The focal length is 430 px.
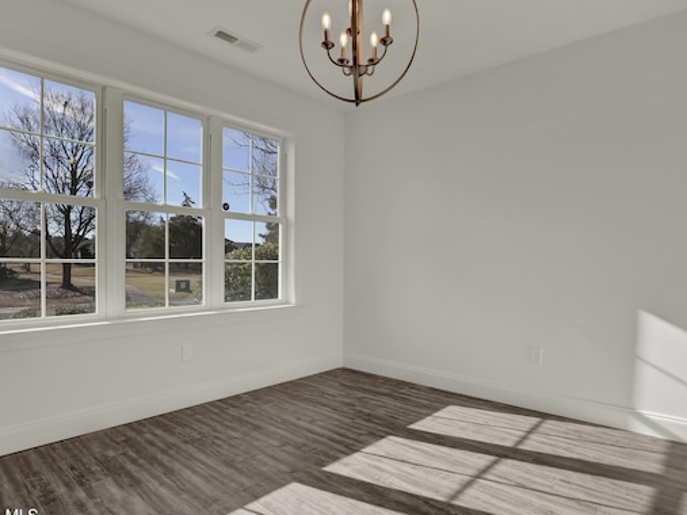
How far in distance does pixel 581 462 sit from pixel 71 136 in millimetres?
3885

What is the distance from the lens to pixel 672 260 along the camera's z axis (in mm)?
2842

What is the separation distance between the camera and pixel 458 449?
8.83 ft

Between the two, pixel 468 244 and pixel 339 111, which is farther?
pixel 339 111

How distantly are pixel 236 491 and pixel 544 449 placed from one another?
188 centimetres

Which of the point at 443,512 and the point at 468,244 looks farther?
the point at 468,244

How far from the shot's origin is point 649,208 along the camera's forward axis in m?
2.92

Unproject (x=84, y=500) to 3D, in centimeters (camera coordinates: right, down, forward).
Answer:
(-127, 119, 212)

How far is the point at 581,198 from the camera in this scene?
10.5ft

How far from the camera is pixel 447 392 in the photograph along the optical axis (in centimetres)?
386

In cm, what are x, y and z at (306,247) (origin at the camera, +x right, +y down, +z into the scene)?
(-37, -11, 438)

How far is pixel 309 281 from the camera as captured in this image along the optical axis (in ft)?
14.5

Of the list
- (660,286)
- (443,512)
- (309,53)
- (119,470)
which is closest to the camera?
(443,512)

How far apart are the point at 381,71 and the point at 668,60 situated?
81.6 inches

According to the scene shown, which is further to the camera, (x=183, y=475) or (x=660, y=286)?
(x=660, y=286)

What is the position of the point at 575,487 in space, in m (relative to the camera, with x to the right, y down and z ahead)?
(1.22, 1.21, 2.25)

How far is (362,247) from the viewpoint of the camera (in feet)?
15.1

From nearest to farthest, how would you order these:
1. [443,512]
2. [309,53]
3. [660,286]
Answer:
[443,512], [660,286], [309,53]

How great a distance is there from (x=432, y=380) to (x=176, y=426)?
2.24m

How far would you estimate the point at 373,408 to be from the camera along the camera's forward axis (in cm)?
342

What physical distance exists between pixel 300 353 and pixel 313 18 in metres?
2.98

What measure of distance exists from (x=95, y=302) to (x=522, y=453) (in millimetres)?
3019

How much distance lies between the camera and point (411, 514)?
2.01 metres
